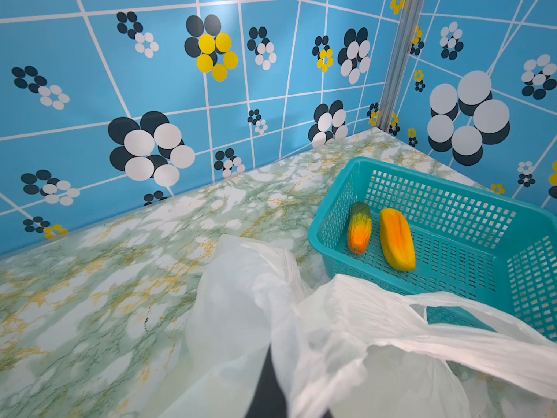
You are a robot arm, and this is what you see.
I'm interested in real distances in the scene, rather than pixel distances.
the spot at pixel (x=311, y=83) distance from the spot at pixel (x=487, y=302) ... 58 cm
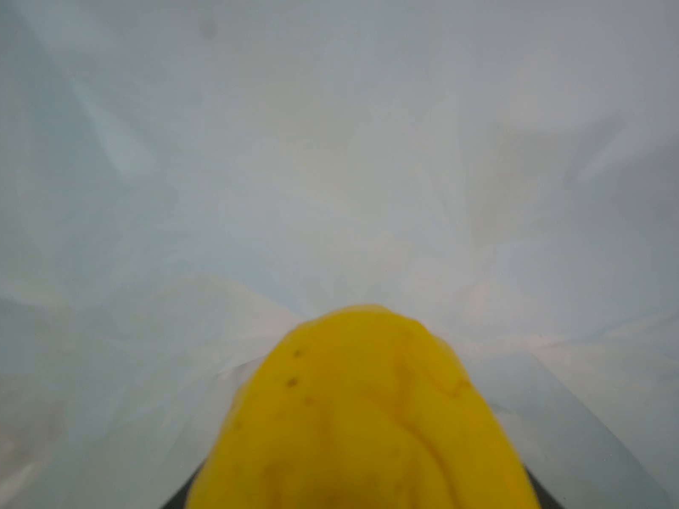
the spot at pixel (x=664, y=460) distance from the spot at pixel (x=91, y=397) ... 40 cm
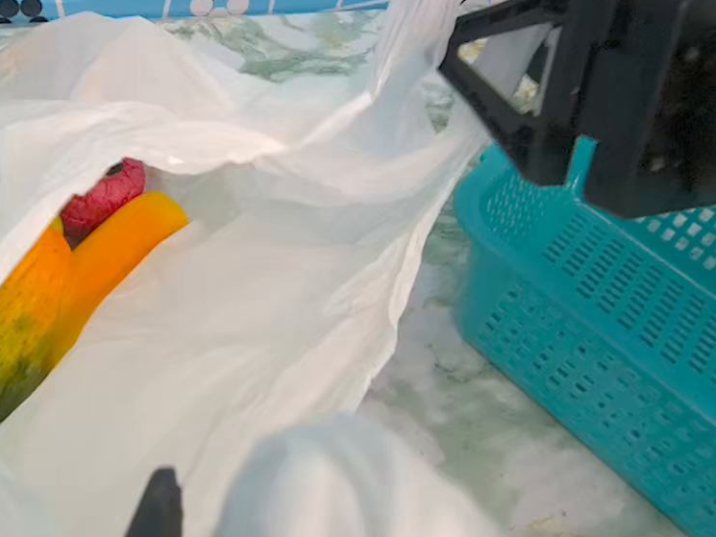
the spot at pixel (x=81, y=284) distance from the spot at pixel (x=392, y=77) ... 19 cm
